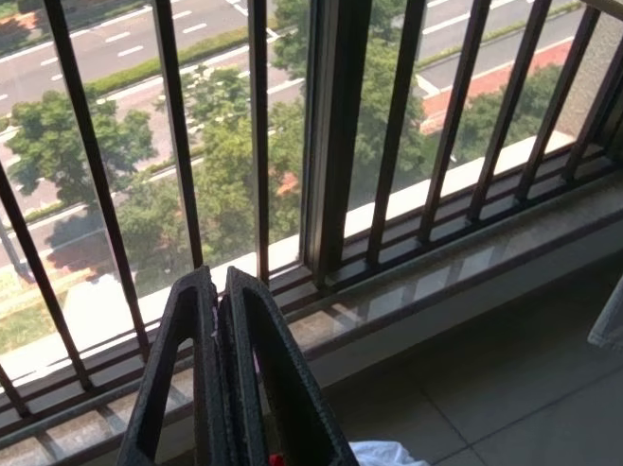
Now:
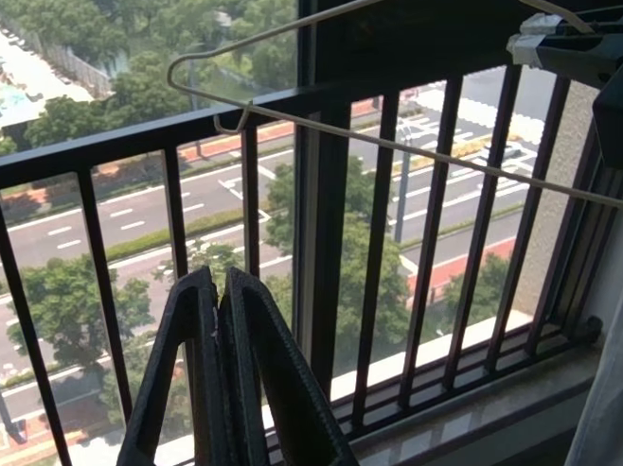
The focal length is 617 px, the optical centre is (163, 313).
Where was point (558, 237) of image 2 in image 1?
[620, 39]
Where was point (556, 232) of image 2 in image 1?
[619, 36]
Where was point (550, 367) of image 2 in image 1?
[587, 193]
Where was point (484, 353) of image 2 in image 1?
[516, 180]
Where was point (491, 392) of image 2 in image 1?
[519, 223]
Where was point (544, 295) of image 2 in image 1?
[593, 112]
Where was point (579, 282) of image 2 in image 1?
out of view
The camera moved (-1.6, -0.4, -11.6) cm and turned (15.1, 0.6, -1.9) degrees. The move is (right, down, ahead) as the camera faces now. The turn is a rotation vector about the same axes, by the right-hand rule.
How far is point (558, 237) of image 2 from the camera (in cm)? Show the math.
In image 1: (620, 39)
Lens distortion: too large to triangulate
Depth ≈ 149.8 cm
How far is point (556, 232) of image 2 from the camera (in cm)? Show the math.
In image 1: (619, 36)
Lens distortion: too large to triangulate
Depth ≈ 149.7 cm
